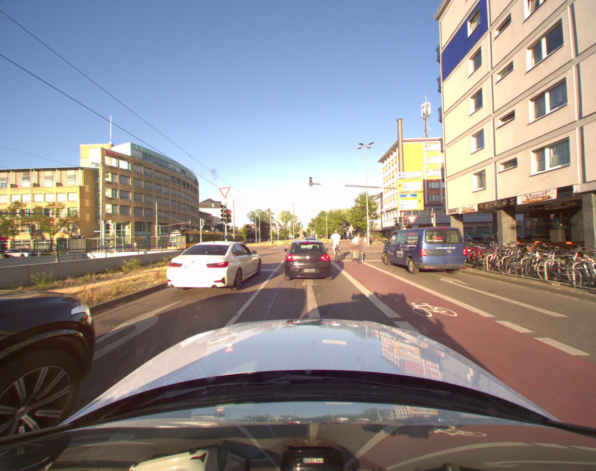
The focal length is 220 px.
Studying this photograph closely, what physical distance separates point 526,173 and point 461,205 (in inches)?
212

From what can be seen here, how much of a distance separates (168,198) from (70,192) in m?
19.9

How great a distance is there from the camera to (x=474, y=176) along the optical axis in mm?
16245

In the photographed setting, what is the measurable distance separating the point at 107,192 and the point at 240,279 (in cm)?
6903

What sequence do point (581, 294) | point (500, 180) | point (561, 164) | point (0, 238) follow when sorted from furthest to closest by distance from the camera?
point (0, 238) → point (500, 180) → point (561, 164) → point (581, 294)

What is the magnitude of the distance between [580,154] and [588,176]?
43.7 inches

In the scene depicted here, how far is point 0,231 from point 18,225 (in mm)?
3188

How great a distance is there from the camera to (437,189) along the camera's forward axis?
49.0 metres

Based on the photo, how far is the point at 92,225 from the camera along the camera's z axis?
55331 millimetres

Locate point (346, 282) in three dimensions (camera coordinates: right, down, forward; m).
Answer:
(1.51, 1.62, 7.65)

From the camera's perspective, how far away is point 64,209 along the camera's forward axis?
159 feet

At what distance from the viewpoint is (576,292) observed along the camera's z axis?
561 centimetres

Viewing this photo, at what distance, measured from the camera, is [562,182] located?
10.6m

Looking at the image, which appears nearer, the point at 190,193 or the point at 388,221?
the point at 388,221

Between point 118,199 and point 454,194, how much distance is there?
63531 millimetres

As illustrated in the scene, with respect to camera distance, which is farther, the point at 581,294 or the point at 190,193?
the point at 190,193

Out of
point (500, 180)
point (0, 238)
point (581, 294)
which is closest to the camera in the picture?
point (581, 294)

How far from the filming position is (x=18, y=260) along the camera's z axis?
13307 mm

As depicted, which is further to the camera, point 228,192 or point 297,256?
point 228,192

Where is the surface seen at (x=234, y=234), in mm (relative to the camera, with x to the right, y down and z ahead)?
(-16313, -27, 53644)

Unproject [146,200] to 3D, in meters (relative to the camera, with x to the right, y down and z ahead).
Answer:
(-39.73, -8.60, 57.04)

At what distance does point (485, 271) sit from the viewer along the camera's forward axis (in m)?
8.90

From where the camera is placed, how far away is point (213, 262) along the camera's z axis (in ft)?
19.0
